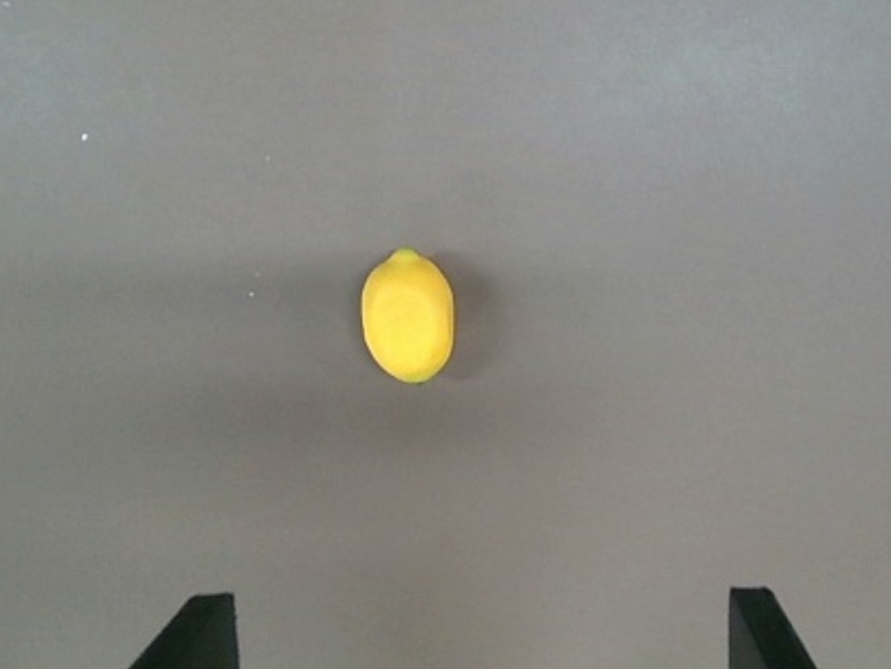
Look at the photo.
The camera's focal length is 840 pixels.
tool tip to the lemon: 15.4 inches
